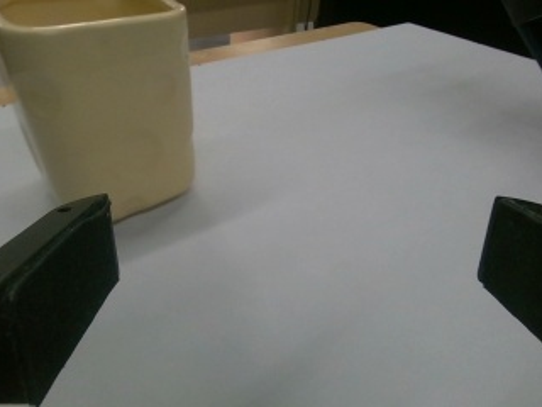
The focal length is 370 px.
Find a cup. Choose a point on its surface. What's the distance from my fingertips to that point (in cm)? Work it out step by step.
Where the fingertips would meet: pixel (292, 210), depth: about 11.2 cm
Cup: pixel (94, 55), depth: about 15.6 cm
Ahead = object depth - fingertip depth = 15.6 - 11.2 = 4.4 cm
Right of the fingertips: about -8.1 cm
Down from the fingertips: about -6.5 cm
Distance = sqrt(ahead^2 + right^2 + down^2) = sqrt(4.4^2 + (-8.1)^2 + (-6.5)^2) = 11.3 cm
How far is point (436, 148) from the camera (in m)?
0.308
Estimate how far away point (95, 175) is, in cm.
19.0
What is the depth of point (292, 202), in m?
0.245
